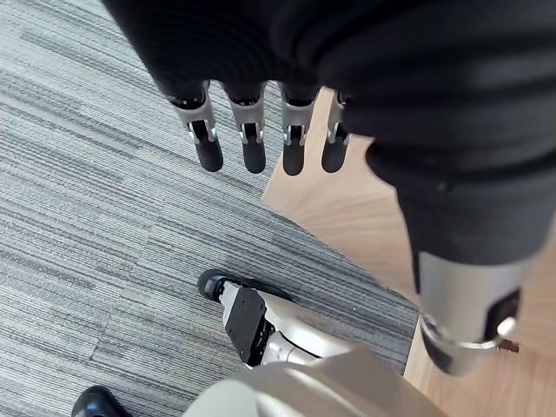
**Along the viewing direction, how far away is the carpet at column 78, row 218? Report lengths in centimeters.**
It's 49.6 centimeters away.

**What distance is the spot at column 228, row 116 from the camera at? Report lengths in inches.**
I'd say 22.9 inches.

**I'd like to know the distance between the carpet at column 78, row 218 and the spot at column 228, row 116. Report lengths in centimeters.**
Roughly 35.7 centimeters.

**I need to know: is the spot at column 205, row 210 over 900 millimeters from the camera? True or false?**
false

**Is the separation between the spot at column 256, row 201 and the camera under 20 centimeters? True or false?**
false

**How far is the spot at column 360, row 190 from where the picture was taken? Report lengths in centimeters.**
Roughly 24.3 centimeters.

